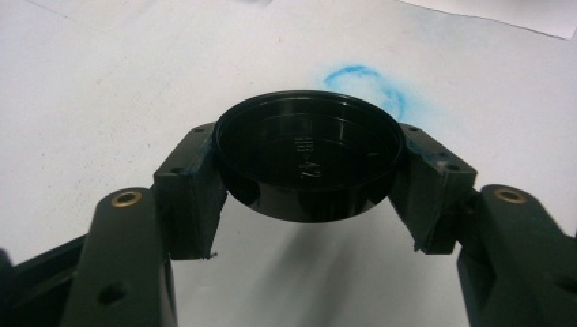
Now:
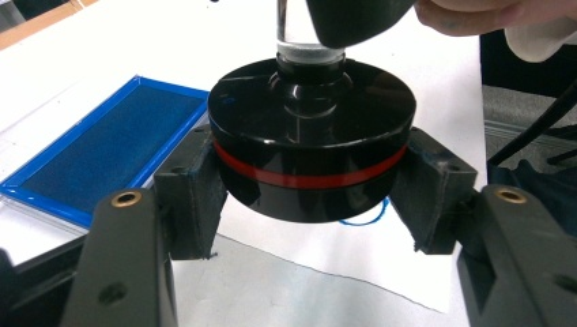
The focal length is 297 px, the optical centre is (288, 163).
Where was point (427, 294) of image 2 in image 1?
[554, 29]
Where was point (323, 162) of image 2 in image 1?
moved
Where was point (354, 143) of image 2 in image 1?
moved
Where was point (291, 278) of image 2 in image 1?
[421, 18]
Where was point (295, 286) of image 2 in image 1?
[424, 23]
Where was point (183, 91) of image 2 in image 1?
out of view
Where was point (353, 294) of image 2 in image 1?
[478, 29]
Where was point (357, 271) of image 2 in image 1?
[483, 14]
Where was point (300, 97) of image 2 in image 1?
moved
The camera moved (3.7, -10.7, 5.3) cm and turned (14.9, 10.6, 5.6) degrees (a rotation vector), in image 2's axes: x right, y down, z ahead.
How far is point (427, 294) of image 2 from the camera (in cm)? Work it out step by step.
Same point in image 1: (554, 29)
Lens distortion: small
Corrected for the turn = (554, 29) rotated by (-14.9, -10.6, -5.6) degrees = (445, 107)
Shift in y = 107 - 294 = -187 px
Pixels from centre = 107 - 163 = -56 px
Depth = (focal length * move down - pixels from centre * move ahead) / shift = (297 * (-10.7) - (-56) * 5.3) / (-187) = (-3177.9 - (-296.8)) / (-187) = -2881.1 / (-187) = 15.4 cm
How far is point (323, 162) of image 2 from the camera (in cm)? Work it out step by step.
Same point in image 1: it moved, so can't triangulate
Depth ~ 6.5 cm
